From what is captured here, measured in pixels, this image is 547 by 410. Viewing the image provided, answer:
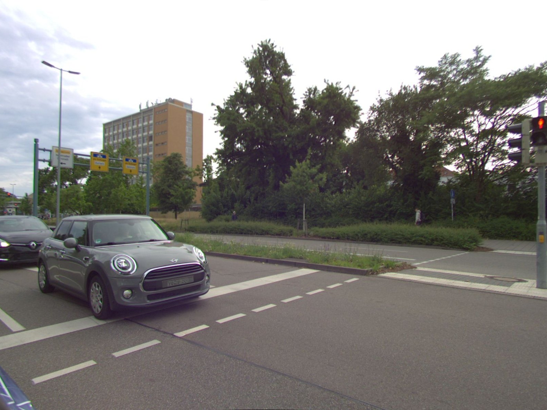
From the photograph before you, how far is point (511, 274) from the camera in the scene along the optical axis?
7972 mm

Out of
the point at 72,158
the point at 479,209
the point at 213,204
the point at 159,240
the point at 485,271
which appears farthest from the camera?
the point at 213,204

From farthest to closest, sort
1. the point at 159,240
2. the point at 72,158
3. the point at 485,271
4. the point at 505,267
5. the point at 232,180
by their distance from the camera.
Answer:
the point at 232,180 → the point at 72,158 → the point at 505,267 → the point at 485,271 → the point at 159,240

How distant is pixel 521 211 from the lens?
2090 cm

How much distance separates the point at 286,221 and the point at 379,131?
1103 cm

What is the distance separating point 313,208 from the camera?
30.1 m

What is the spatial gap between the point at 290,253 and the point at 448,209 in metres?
17.7

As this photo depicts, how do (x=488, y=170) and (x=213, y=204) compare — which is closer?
(x=488, y=170)

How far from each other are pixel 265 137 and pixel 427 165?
571 inches

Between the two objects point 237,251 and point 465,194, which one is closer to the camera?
point 237,251

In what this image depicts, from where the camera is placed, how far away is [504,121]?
75.9ft

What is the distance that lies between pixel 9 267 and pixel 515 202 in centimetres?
2845

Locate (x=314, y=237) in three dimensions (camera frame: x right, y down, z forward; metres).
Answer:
(2.65, 2.02, 21.99)

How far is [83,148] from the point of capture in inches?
1211

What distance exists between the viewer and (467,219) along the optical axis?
22.0 m

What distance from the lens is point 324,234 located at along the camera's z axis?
21.3 meters

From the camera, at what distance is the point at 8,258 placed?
29.4 feet

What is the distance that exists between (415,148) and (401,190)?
3.34 metres

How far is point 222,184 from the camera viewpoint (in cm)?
4573

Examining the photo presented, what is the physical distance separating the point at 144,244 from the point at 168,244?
382 millimetres

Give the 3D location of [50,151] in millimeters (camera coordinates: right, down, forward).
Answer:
(-19655, -4543, 29557)

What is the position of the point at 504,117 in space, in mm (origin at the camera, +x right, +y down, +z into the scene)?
(15961, -5873, 23948)

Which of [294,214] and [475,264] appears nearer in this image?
[475,264]
